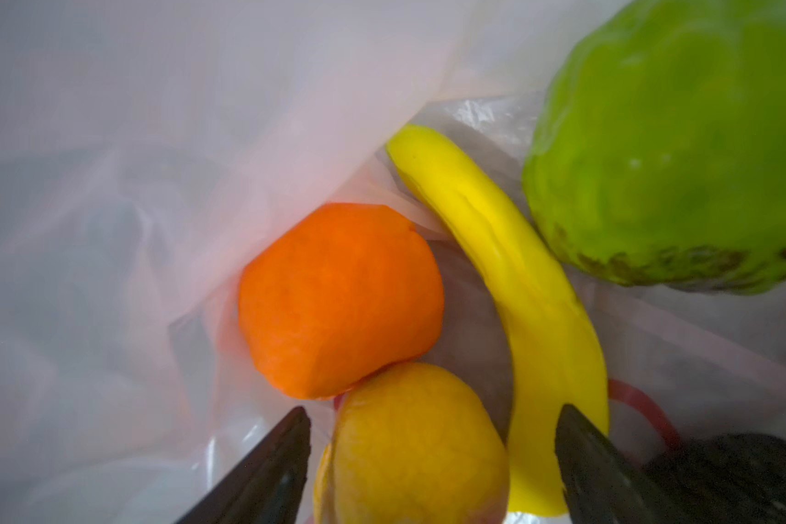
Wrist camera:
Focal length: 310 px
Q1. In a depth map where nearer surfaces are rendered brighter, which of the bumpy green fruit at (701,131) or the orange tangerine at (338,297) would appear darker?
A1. The orange tangerine

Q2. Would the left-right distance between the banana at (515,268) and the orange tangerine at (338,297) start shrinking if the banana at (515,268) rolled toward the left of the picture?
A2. Yes

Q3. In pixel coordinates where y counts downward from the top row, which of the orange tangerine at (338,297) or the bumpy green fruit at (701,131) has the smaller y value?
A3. The bumpy green fruit

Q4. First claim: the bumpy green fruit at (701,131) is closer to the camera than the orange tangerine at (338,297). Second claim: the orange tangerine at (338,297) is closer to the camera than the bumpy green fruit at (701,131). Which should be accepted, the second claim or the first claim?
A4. The first claim

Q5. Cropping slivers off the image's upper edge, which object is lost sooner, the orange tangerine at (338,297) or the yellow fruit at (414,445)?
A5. The orange tangerine

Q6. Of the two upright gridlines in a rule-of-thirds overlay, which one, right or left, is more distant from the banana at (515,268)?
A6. Left

